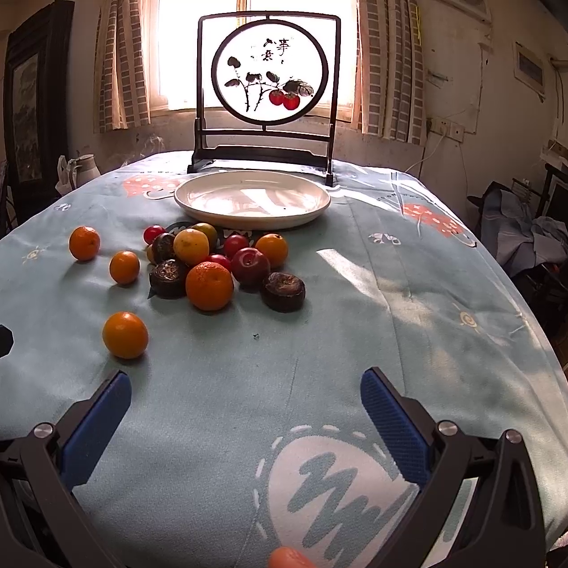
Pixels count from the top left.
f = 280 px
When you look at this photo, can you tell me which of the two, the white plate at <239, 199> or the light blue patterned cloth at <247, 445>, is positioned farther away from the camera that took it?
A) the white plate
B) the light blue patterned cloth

A

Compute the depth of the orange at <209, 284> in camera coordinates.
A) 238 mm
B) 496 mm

A

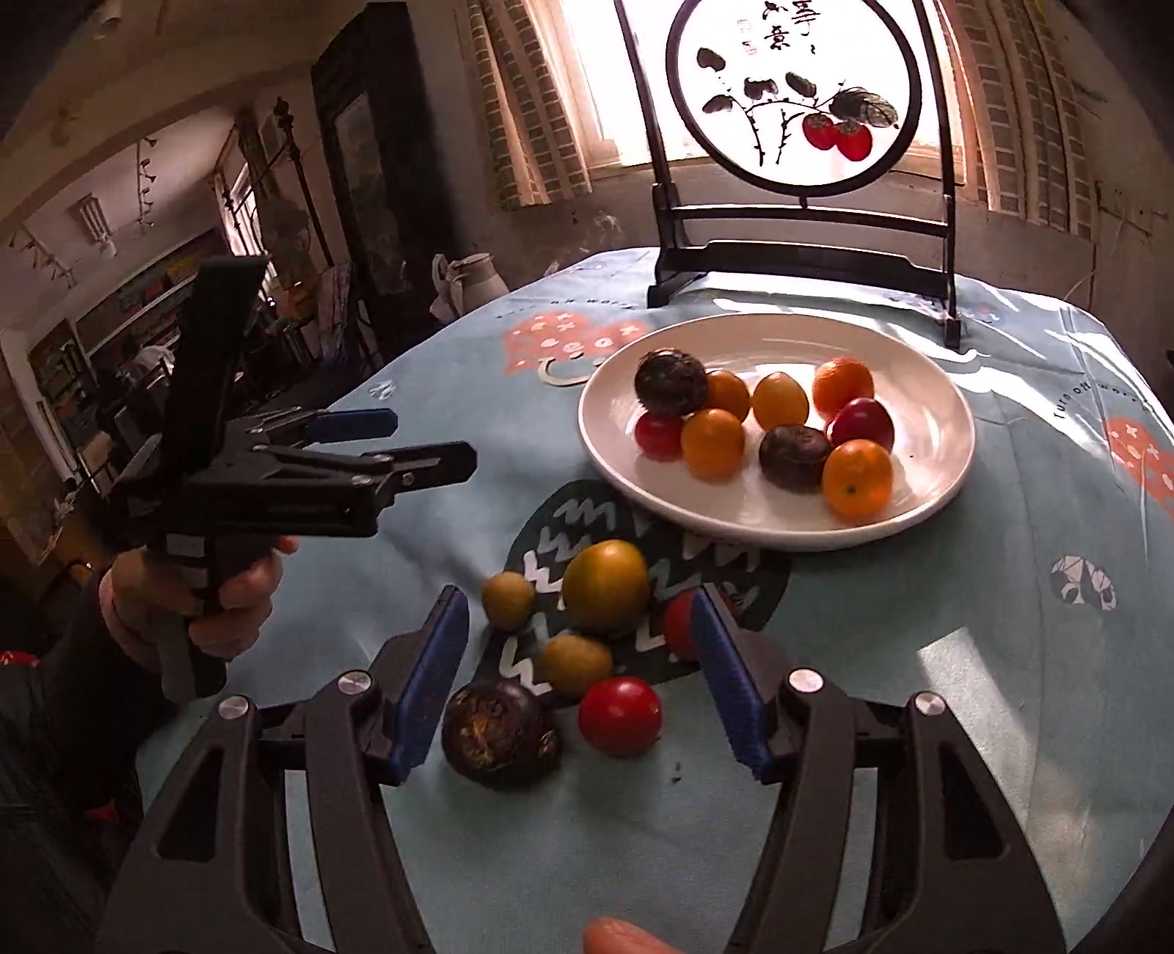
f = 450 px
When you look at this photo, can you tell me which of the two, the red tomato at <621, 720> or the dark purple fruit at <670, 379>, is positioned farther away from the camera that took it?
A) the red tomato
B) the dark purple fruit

B

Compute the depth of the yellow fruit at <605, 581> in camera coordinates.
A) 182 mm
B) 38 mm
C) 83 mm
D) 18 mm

A

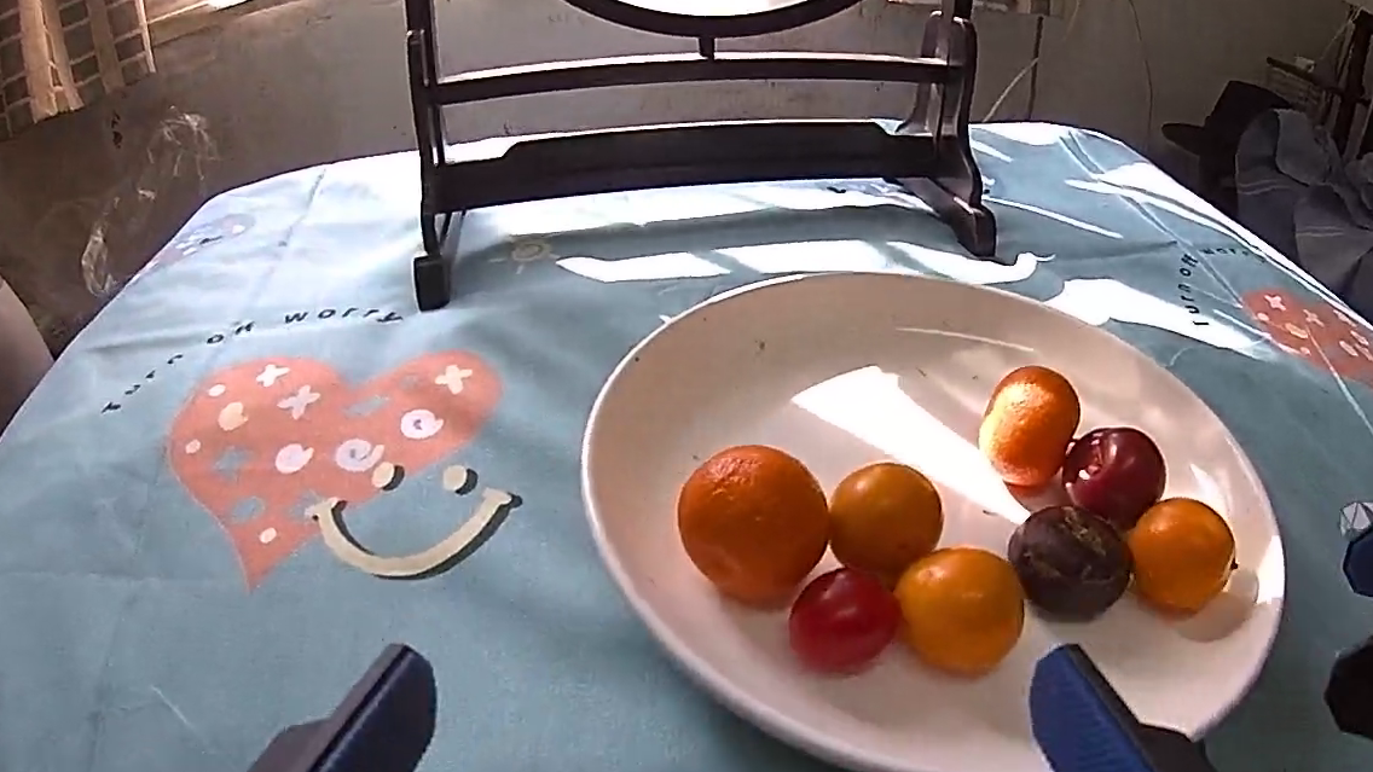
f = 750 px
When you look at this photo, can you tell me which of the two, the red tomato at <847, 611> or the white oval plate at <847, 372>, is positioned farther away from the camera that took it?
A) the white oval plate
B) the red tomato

A

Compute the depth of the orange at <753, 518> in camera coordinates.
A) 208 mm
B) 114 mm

A

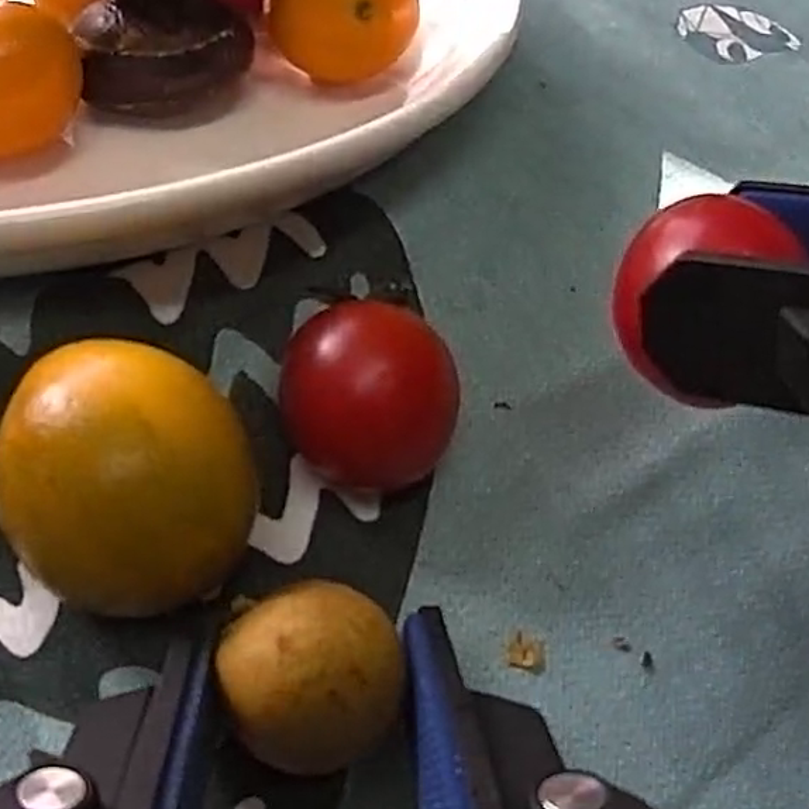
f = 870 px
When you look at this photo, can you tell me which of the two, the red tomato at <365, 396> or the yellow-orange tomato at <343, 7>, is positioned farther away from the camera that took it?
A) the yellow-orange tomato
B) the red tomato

A

